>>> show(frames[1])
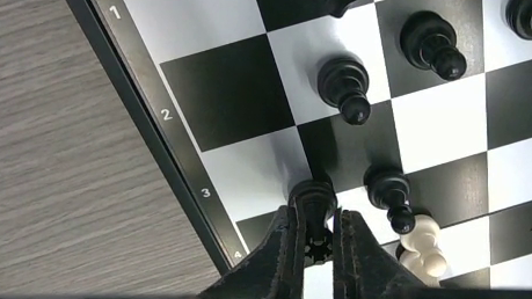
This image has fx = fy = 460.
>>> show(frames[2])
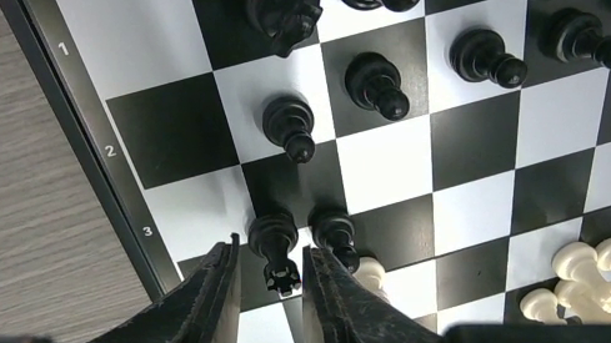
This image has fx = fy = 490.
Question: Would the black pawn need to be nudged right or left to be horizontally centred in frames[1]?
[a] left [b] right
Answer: a

